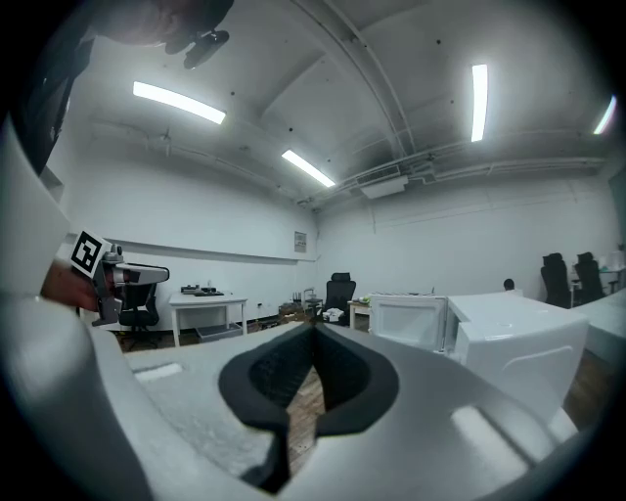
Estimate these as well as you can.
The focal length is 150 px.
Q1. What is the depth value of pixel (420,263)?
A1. 9.1 ft.

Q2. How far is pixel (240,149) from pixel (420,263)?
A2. 14.5 ft.

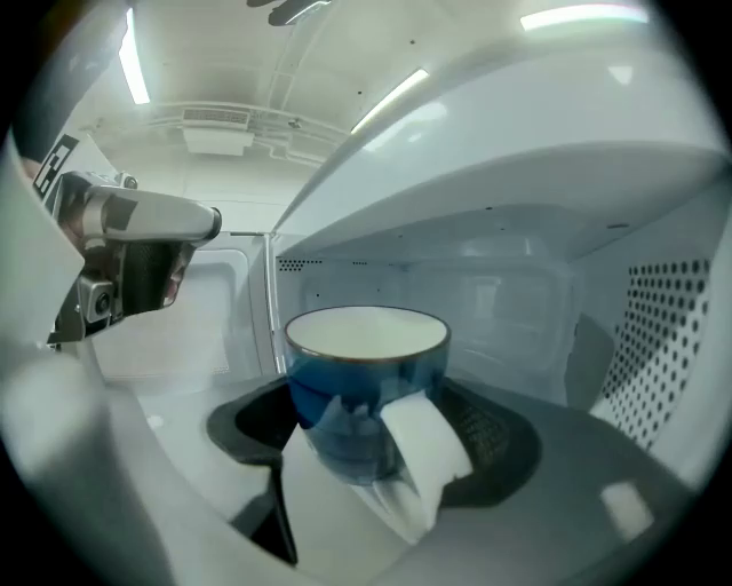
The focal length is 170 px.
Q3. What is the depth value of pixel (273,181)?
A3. 8.0 ft.

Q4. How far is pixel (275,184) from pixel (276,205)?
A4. 1.2 ft.

